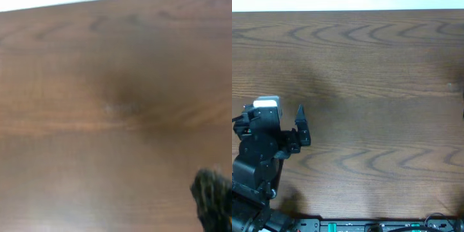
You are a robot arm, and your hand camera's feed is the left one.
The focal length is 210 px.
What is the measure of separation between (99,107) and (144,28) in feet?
0.731

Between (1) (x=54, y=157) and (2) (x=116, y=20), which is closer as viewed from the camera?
(1) (x=54, y=157)

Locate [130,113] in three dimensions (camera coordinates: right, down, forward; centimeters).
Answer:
(2.7, -0.5, 42.4)

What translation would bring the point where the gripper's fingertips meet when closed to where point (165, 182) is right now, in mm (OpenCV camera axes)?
(100, 82, 288)

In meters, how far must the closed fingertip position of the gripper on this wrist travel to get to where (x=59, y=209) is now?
0.306

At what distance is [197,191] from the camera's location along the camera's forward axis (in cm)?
9.9

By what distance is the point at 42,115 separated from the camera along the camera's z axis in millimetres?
415

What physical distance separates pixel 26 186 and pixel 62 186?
67 mm

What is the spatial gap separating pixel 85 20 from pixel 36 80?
7.57 inches

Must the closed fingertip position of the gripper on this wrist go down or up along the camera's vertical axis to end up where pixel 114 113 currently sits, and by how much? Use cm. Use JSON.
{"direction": "up", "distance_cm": 3.9}

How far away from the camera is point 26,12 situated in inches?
20.07

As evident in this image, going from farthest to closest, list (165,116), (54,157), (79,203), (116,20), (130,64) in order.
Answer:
(116,20) → (130,64) → (165,116) → (54,157) → (79,203)

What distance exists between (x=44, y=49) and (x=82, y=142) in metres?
0.242

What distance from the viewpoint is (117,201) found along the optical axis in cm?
36.7

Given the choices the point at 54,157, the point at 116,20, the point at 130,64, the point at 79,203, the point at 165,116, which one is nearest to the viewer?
the point at 79,203

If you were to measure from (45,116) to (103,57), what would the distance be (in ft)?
0.602

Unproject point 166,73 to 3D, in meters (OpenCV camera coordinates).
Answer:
(0.103, -0.090, 0.458)

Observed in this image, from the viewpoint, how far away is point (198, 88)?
448 mm

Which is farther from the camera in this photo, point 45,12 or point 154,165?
point 45,12

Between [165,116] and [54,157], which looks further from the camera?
[165,116]

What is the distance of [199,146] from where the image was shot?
40.7 cm

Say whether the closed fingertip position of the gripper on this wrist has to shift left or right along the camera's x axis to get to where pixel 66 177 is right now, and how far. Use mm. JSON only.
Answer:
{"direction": "left", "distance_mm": 77}

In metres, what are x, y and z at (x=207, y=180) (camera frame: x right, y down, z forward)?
(0.036, 0.026, 0.091)

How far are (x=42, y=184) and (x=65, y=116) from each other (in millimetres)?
137

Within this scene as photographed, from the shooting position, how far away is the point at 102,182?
14.83 inches

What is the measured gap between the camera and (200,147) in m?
0.406

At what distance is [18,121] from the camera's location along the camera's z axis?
408 mm
